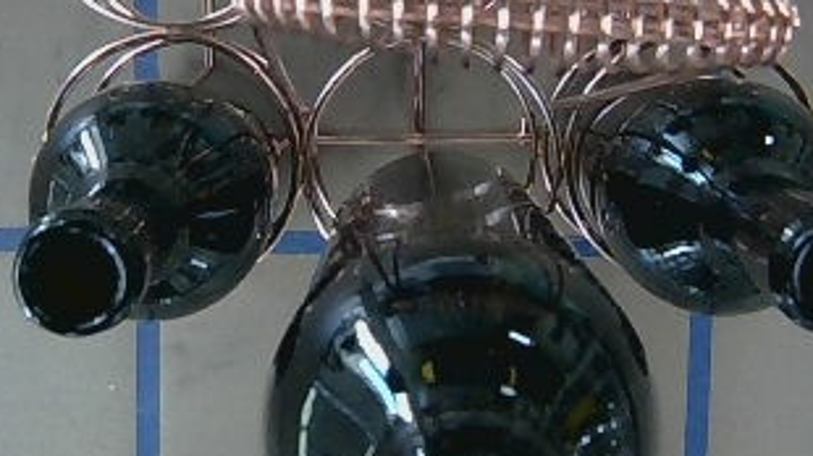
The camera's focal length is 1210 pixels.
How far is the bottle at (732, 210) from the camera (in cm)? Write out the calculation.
Real size: about 6.9 cm
Endpoints: (716, 311), (753, 81)
Size in the image = sqrt((753 - 716)^2 + (311 - 81)^2) = 233 px
Distance from the camera = focal length * real size / size in the image = 1210 * 6.9 / 233 = 35.8 cm
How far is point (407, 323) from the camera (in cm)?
20.5
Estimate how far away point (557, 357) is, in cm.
20.1
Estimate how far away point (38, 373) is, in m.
0.523
